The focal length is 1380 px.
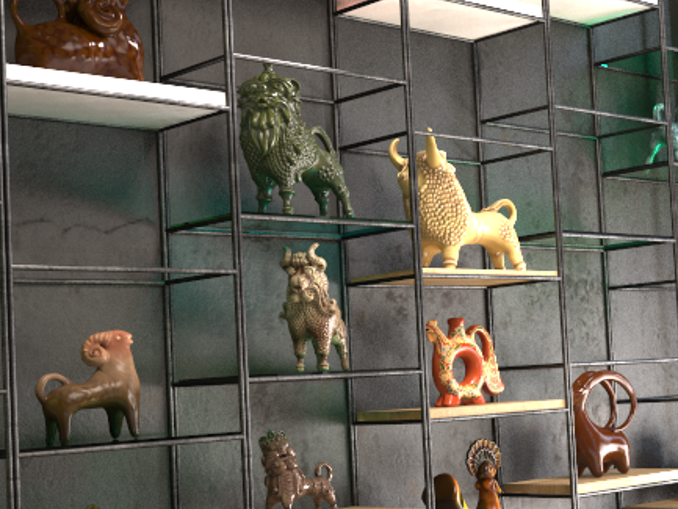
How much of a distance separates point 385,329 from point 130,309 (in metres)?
0.72

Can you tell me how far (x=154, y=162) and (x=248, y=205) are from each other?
257 millimetres

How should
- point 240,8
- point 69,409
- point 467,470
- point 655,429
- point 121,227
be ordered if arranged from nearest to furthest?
point 69,409
point 121,227
point 240,8
point 467,470
point 655,429

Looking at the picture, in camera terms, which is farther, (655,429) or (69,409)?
(655,429)

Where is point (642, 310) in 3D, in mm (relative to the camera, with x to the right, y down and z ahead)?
(922, 171, 4137)

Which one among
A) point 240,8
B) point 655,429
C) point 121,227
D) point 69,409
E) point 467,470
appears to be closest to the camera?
point 69,409

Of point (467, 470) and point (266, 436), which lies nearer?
point (266, 436)

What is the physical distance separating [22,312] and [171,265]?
36 centimetres

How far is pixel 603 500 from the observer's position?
12.9ft

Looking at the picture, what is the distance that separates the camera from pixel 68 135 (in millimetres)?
2982

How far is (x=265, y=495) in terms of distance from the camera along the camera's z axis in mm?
3195

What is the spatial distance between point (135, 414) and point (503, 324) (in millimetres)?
1277

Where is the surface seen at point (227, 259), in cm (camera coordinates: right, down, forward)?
(-25, 1, 320)

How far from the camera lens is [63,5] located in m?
2.83

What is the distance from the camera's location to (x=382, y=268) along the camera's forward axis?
349cm

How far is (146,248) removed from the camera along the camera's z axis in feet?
10.1

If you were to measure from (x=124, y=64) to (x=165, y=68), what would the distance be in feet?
0.99

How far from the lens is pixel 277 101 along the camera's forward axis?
3047mm

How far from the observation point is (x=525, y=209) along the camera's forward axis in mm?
3850

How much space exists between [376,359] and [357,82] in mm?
695

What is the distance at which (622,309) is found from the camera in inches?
161

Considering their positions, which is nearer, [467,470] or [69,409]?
[69,409]

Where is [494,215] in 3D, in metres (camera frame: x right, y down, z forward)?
(0.39, -0.10, 3.48)
